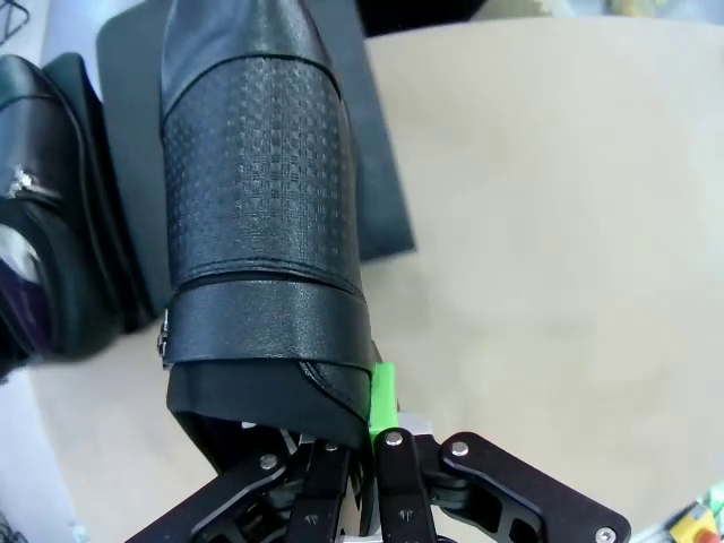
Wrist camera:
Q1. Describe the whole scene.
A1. A black gripper at the bottom of the view is at the open end of a long, black, leather-like item with a textured panel and a wide band. The item lies over a flat dark grey piece on a pale beige table with a curved edge. Another shiny black item with a metal zip pull is at the left, and blurry colourful things show at the lower right.

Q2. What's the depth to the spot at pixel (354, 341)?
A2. 4.7 inches

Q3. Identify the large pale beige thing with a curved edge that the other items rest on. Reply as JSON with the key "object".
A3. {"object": "table"}

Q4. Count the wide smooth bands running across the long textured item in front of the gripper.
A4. There is one wide band.

